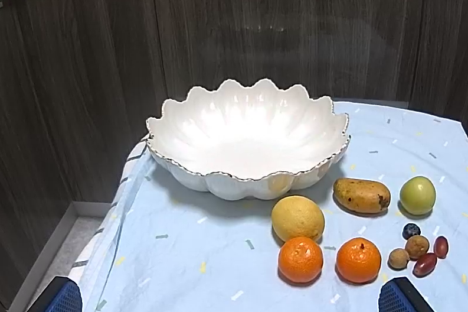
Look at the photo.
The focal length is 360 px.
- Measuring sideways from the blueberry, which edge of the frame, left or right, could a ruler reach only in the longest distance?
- Left
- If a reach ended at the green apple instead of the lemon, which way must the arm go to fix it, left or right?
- Left
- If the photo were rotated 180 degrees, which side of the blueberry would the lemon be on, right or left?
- Right
